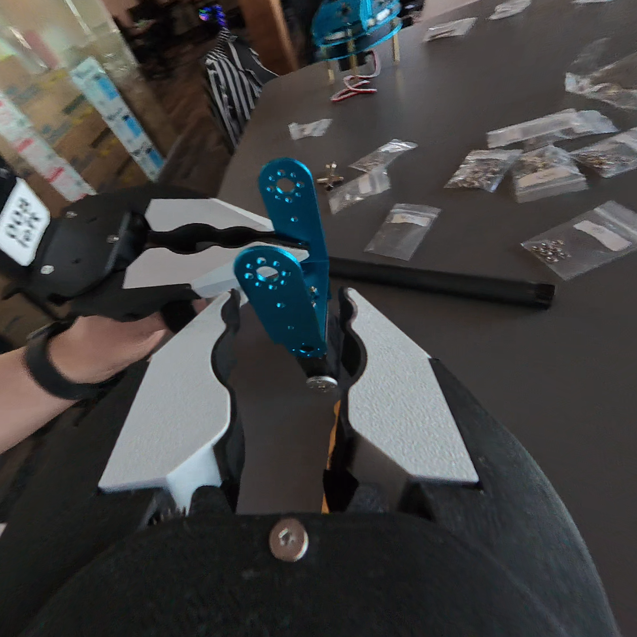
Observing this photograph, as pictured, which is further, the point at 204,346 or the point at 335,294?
the point at 335,294

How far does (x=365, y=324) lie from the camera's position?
109mm

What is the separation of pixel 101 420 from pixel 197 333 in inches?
1.45

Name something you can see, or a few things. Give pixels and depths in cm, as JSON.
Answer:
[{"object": "black tube", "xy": [439, 279], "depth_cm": 22.2}, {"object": "blue robot assembly", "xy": [359, 16], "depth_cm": 39.3}]

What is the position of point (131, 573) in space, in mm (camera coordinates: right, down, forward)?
(-28, 37, 45)

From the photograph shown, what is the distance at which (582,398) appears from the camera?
17.2cm

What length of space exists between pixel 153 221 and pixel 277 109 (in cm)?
44.7

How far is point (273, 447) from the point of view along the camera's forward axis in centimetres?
19.8

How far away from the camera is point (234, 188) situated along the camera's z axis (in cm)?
41.0

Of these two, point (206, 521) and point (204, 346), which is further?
point (204, 346)

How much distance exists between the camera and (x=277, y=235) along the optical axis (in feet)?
0.559

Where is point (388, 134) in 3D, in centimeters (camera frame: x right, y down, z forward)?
(7.7, -21.2, 37.3)

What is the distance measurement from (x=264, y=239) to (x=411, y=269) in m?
0.113

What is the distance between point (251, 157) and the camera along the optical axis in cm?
44.8

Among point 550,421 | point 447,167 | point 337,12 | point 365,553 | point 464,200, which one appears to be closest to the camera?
point 365,553

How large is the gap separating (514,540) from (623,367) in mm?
171

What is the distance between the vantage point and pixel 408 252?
26.0 centimetres

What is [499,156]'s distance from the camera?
11.40 inches
